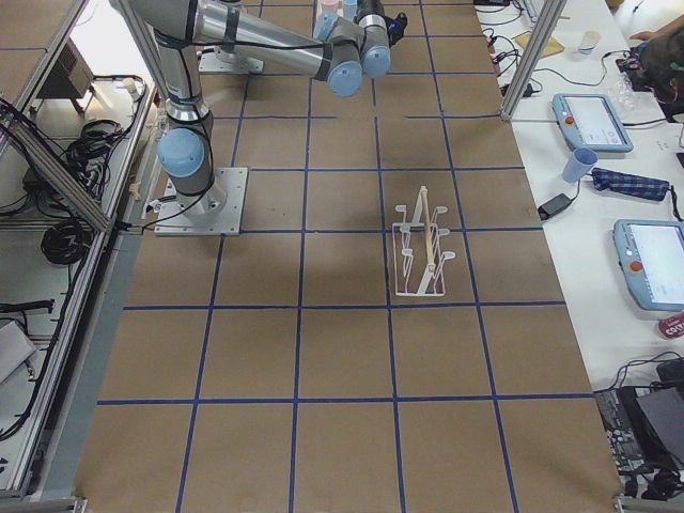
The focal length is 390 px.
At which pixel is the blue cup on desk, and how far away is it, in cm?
(583, 159), 130.7 cm
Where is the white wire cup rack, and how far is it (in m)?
(419, 258), 1.132 m
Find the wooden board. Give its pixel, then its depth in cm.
(554, 46), 172.3 cm
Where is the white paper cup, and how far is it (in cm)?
(588, 42), 167.4 cm
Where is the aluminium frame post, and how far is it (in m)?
(549, 21), 1.098 m
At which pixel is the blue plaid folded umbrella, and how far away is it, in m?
(604, 180), 1.329 m
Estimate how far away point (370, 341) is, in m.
1.01
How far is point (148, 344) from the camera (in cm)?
101.6
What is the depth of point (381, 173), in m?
1.29
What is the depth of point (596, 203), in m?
1.32
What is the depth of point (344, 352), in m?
1.00
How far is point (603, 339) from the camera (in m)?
1.09
